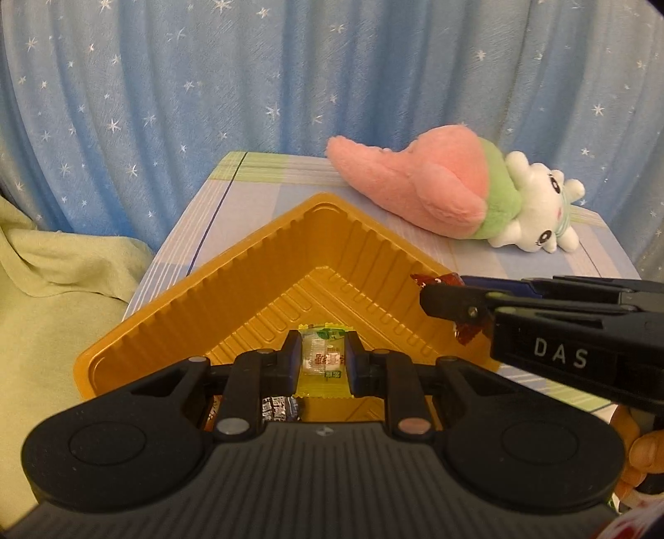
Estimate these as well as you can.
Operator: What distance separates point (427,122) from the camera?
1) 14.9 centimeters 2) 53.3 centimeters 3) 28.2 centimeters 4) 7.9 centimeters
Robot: 2)
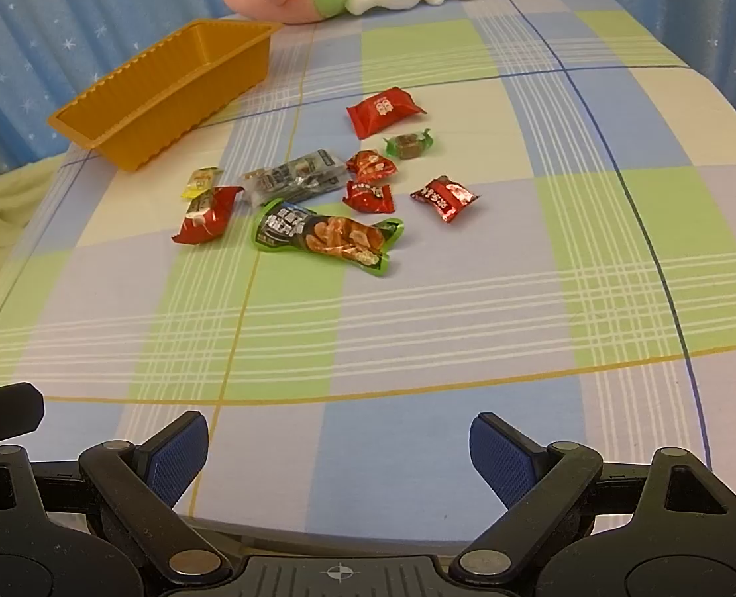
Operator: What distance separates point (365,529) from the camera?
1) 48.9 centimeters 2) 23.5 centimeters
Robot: 2)
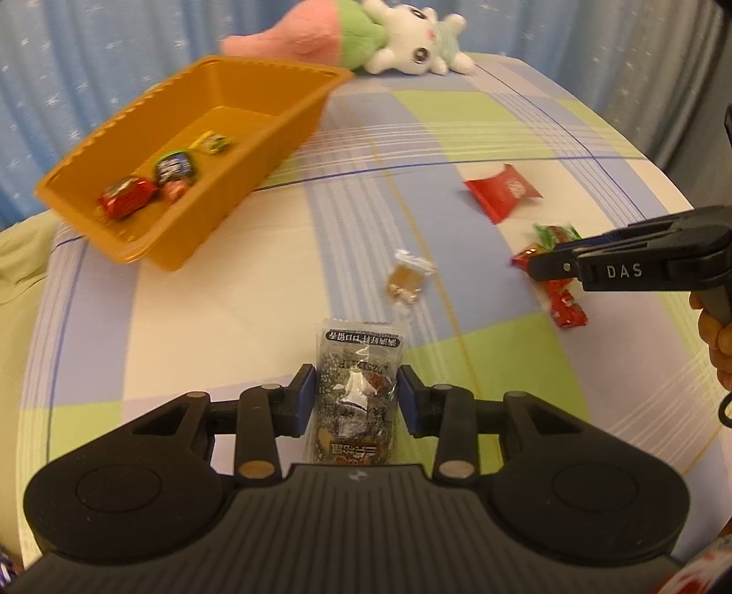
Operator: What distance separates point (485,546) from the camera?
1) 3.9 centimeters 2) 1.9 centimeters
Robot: 1)
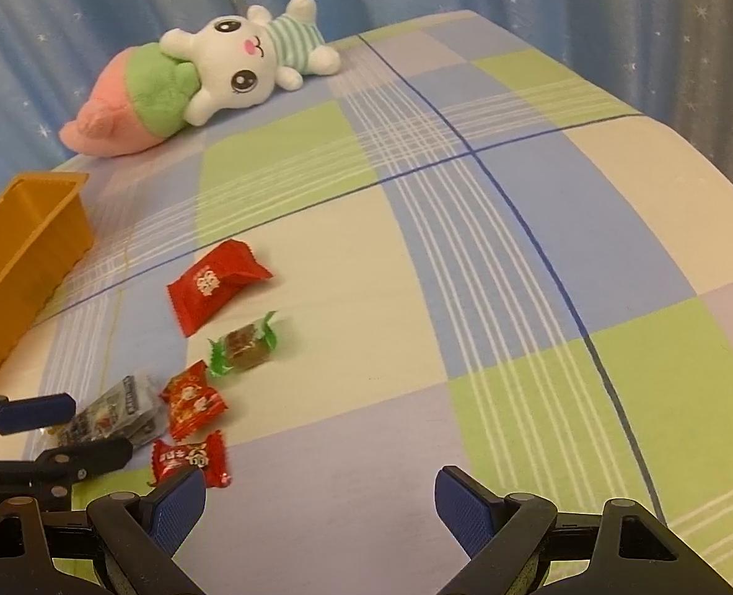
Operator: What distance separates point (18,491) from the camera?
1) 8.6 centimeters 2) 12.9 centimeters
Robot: 2)
